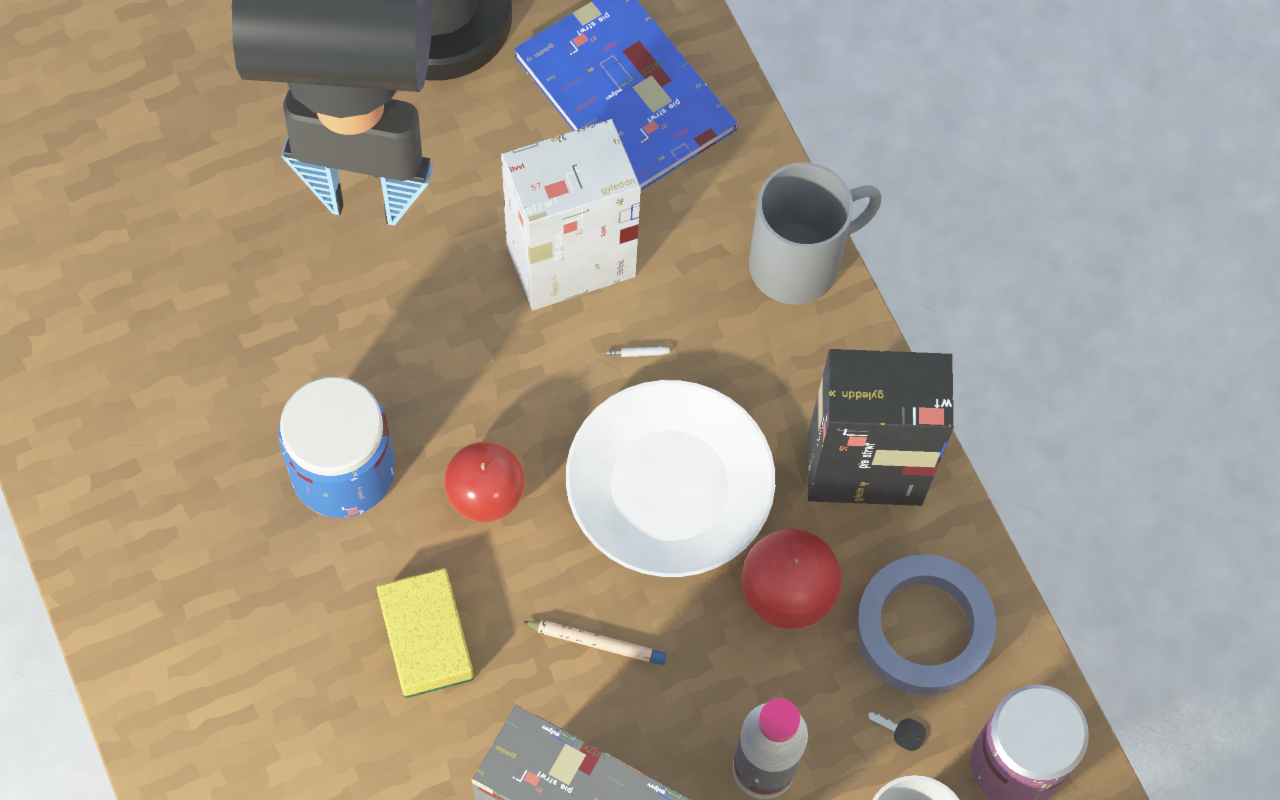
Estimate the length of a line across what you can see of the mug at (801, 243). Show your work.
Real span ≈ 12.6 cm
Opposite edges: (778, 301), (831, 170)
Span in the image = √((831 - 778)² + (301 - 170)²) = 141 px
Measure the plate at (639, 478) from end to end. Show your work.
Real span ≈ 17.2 cm
Opposite edges: (566, 478), (774, 478)
Span in the image = 774 - 566 = 208 px
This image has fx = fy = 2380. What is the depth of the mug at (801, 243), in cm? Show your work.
Distance = focal length · real span / span in the image = 2380 · 12.6 / 141 = 212.7 cm
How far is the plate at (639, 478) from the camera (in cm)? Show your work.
Distance = focal length · real span / span in the image = 2380 · 17.2 / 208 = 196.8 cm
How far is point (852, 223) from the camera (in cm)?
204.5
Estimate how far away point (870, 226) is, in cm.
284.0
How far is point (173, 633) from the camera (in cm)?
192.5
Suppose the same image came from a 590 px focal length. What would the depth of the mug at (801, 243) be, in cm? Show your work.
Distance = focal length · real span / span in the image = 590 · 12.6 / 141 = 52.7 cm
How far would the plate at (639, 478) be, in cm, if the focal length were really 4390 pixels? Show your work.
Distance = focal length · real span / span in the image = 4390 · 17.2 / 208 = 363.0 cm
